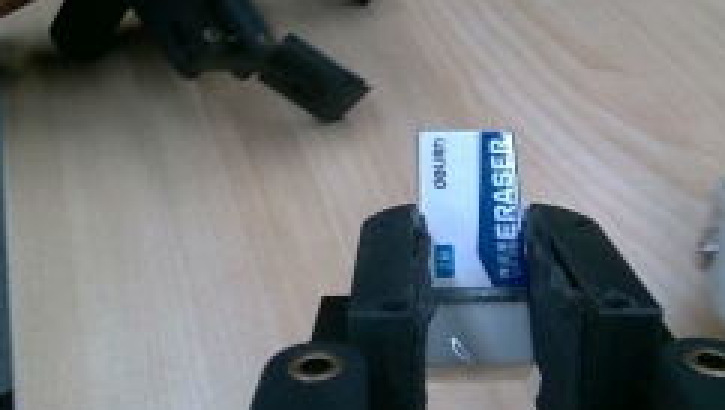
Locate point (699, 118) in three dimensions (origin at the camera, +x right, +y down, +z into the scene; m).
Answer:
(0.139, -0.036, 0.258)

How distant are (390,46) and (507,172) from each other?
0.726 ft

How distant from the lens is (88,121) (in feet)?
0.951

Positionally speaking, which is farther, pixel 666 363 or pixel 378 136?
pixel 378 136

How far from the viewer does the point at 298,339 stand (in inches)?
8.35

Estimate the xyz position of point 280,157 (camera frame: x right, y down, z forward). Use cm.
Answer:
(-3.2, -1.9, 26.6)

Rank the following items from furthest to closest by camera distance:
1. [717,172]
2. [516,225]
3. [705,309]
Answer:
1. [717,172]
2. [705,309]
3. [516,225]

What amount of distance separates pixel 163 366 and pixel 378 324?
0.516ft

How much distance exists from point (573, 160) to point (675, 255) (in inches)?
2.15

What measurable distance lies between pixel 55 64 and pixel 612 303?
12.21 inches

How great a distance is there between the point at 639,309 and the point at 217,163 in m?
0.218

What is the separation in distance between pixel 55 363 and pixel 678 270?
208mm

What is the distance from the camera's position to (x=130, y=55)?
0.318m

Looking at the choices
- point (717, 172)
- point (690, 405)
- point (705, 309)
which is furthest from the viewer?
point (717, 172)

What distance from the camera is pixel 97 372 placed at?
0.698 feet

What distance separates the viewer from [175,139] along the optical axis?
278 millimetres

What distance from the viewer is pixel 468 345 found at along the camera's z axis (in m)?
0.089

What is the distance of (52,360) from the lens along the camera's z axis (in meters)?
0.217

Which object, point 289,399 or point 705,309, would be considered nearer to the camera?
point 289,399

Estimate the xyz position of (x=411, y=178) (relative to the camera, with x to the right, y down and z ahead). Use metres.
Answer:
(0.020, -0.010, 0.251)

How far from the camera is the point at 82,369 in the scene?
21.4cm

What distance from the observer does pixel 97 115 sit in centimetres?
29.2

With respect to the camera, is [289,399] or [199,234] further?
[199,234]
